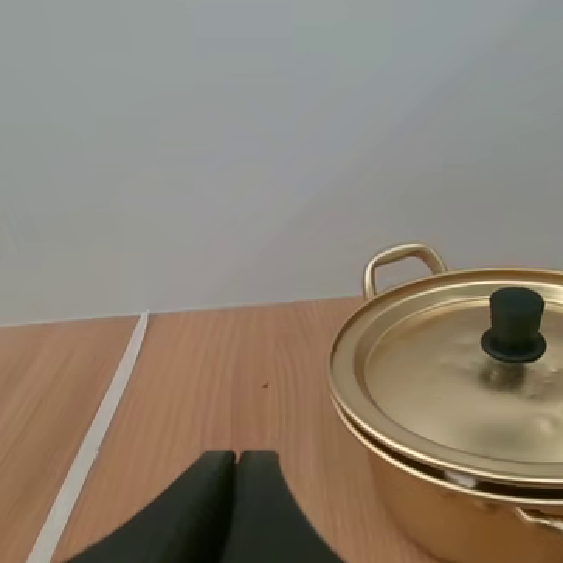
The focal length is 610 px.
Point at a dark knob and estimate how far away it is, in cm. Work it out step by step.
Position in the image: (512, 338)
Edges: (514, 287), (514, 362)
Size in pixels = 362 - 287 = 75 px
True size ≈ 3.2 cm
Distance from the camera = focal length · true size / size in pixels = 610 · 3.2 / 75 = 26.0 cm
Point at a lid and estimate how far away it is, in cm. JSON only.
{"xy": [518, 377], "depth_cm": 25.5}
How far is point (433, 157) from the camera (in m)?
0.44
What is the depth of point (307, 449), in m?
0.34
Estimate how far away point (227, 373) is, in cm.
41.7
